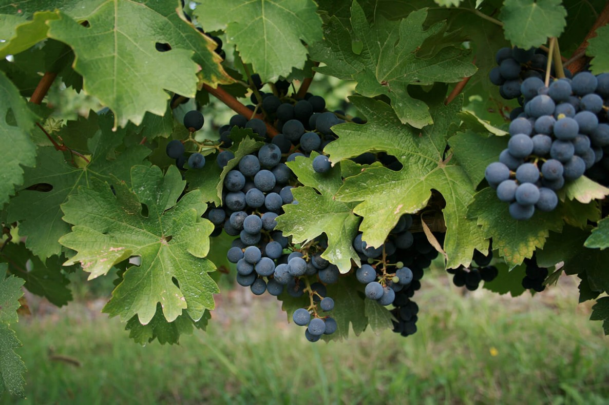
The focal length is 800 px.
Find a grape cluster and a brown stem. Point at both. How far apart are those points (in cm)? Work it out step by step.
Grape cluster: at (518, 72), depth ~ 52.4 cm
Brown stem: at (238, 106), depth ~ 62.3 cm
Offset in the image plane ~ 19.2 cm
Depth offset = 62.3 - 52.4 = 9.9 cm
Straight-line distance = sqrt(offset in the image plane**2 + depth offset**2) = sqrt(19.2**2 + 9.9**2) = 21.6 cm
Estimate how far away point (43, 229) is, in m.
0.58
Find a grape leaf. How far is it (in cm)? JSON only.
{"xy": [410, 179], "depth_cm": 54.5}
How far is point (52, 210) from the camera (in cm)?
58.6
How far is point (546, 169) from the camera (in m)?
0.47
